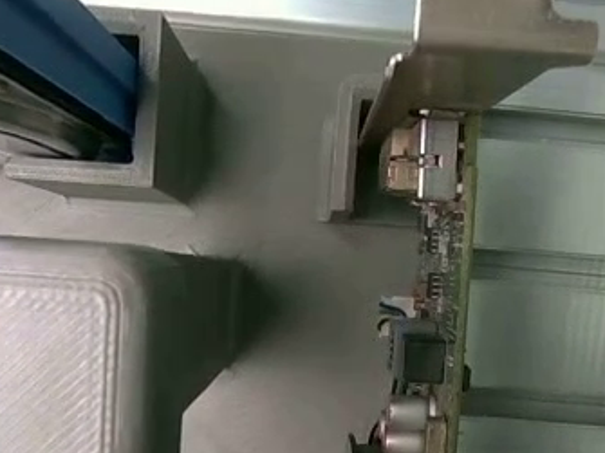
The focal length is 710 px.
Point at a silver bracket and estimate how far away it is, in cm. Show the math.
Location: (492, 31)
Edges: (414, 32), (593, 54)
Size in the image = √((593 − 414)² + (54 − 32)²) = 180 px
Physical size ≈ 2.0 cm
Distance from the camera = focal length × physical size / size in the image = 710 × 2.0 / 180 = 7.9 cm
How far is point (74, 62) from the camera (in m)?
0.120
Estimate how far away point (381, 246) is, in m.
0.197
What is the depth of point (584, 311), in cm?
20.5
